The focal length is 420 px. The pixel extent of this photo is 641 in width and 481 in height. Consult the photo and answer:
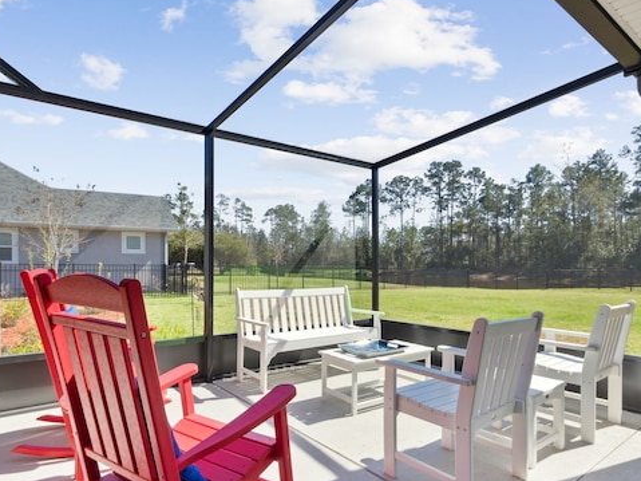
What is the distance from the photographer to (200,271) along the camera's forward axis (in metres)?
4.16

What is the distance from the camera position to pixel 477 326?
6.41 feet

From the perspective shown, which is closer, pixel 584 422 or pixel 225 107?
pixel 584 422

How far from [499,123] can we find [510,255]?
152 cm

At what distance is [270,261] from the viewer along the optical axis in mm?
4757

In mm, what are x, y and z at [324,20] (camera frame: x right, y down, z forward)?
(20, -1336, 2615)

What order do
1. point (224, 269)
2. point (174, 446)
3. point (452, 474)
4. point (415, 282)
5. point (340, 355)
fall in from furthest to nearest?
point (415, 282) → point (224, 269) → point (340, 355) → point (452, 474) → point (174, 446)

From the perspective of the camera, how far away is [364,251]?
549 cm

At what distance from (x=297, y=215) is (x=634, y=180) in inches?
137

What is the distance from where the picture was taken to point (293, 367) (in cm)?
476

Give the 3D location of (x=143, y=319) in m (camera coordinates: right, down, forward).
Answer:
(-0.48, 0.22, 1.12)

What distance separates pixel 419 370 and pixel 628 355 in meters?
2.26

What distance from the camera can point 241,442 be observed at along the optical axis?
1.75 meters

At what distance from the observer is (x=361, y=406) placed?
3.38 metres

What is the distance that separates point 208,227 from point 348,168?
2.07 metres

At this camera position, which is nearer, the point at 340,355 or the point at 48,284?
the point at 48,284

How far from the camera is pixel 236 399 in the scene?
11.7 ft

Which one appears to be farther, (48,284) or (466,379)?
(466,379)

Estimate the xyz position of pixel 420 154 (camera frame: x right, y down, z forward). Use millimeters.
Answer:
(1191, -1020, 5107)

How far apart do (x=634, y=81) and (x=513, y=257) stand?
81.8 inches

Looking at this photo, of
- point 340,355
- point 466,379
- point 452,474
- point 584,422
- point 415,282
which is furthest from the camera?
point 415,282

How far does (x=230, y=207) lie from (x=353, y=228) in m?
1.75

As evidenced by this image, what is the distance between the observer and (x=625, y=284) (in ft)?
13.7
